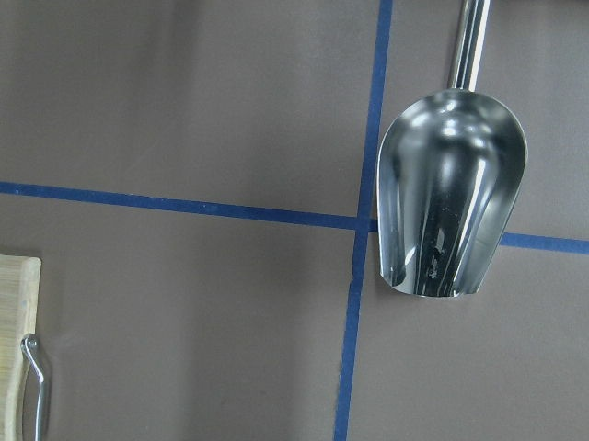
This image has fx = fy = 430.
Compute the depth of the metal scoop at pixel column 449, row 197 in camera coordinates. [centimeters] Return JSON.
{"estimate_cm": 29.9}
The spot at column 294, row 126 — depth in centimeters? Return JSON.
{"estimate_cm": 34.1}
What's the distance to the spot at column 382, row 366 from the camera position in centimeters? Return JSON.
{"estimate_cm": 32.7}
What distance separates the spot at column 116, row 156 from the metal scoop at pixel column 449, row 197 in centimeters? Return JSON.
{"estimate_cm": 26.5}
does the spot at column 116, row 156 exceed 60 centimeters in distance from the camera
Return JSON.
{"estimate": false}
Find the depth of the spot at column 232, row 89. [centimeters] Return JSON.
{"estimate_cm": 34.7}
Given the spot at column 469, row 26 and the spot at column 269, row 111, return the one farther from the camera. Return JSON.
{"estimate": "spot at column 269, row 111"}
